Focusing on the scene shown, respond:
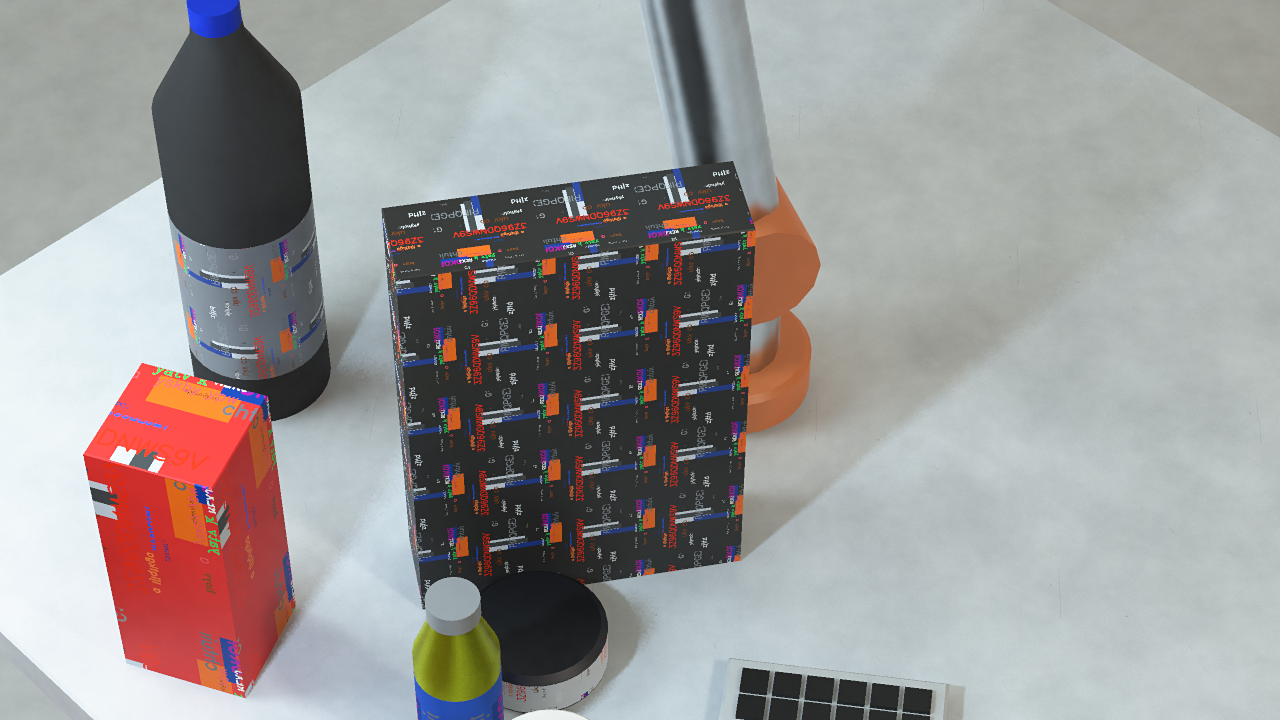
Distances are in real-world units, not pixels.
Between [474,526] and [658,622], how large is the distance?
130 millimetres

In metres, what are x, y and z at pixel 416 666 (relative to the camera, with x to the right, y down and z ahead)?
(-0.122, 0.168, 1.566)

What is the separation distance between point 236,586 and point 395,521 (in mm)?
176

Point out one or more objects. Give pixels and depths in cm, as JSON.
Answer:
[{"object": "box", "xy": [574, 375], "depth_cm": 160.0}]

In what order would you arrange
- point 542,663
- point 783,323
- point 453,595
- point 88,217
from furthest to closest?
point 88,217
point 783,323
point 542,663
point 453,595

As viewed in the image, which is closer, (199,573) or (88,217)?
(199,573)

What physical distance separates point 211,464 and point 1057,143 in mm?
728

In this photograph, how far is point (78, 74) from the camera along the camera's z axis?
128.42 inches

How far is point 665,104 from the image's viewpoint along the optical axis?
1651mm

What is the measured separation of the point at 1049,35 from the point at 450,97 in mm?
440

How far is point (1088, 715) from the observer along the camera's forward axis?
167.3 centimetres

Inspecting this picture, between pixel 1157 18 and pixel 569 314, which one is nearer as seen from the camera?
pixel 569 314

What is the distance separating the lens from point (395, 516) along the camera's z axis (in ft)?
5.82

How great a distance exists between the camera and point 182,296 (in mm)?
1781

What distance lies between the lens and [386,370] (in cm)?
185.9

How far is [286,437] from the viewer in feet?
5.97

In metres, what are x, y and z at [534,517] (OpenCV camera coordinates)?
(-0.062, 0.092, 1.682)

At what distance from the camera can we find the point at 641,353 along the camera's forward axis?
1.60 m
